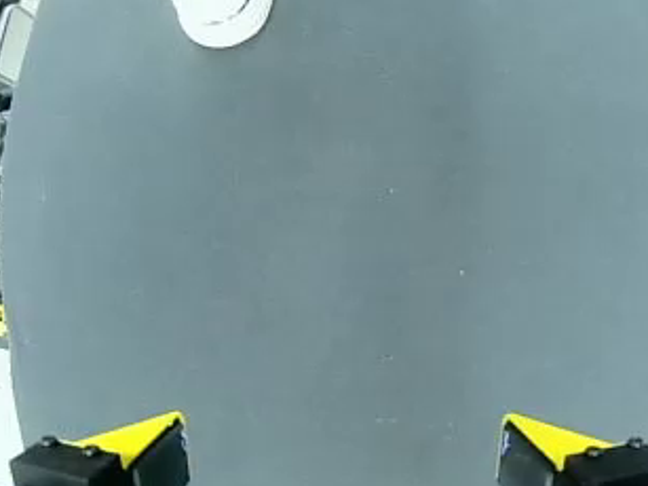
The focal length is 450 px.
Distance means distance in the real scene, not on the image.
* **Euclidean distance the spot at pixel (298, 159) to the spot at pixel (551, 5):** 10.8in
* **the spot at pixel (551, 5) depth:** 12.8in
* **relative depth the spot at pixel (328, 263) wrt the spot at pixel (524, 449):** 9.7in
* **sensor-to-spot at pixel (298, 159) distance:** 13.1in
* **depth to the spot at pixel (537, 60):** 12.8in
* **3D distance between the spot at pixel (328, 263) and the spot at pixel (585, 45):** 12.0in
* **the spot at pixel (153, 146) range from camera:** 13.3in
